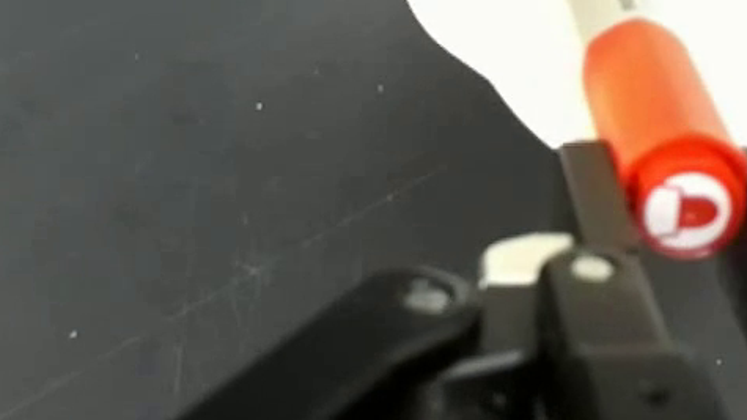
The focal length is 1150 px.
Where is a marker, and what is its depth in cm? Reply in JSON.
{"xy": [683, 164], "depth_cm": 15.0}
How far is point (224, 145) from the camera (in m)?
0.27
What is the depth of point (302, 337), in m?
0.11
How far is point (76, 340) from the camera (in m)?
0.26
